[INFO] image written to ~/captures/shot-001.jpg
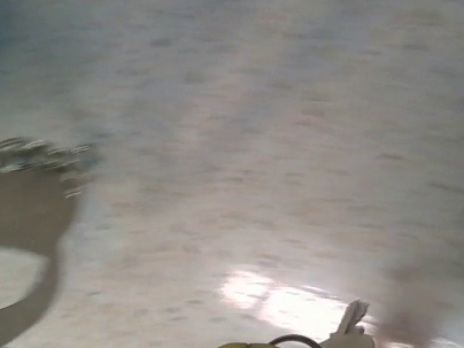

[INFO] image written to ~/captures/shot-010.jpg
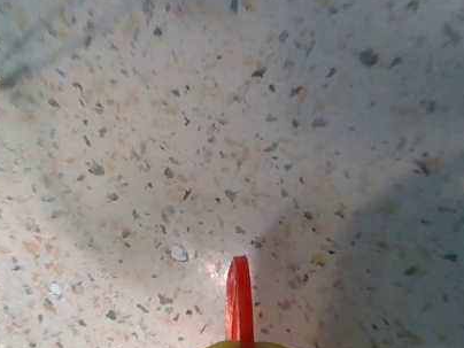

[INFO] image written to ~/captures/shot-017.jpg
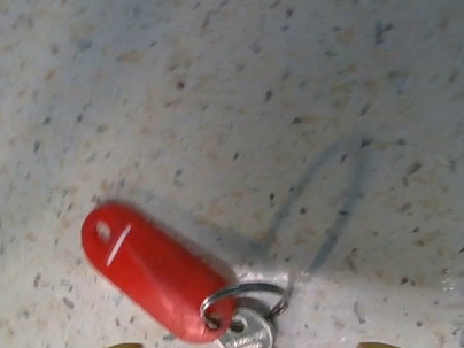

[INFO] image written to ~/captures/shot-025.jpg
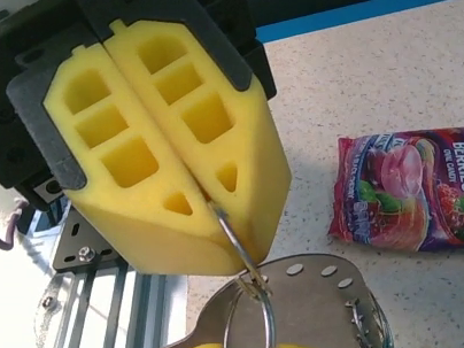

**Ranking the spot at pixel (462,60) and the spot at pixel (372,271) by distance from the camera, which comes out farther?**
The spot at pixel (462,60)

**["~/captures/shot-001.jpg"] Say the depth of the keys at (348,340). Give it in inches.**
5.6 inches

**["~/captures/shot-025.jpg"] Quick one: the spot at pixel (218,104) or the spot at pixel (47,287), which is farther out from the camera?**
The spot at pixel (47,287)

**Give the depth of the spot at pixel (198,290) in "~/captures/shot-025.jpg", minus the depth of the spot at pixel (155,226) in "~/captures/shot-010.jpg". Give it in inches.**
9.4 inches

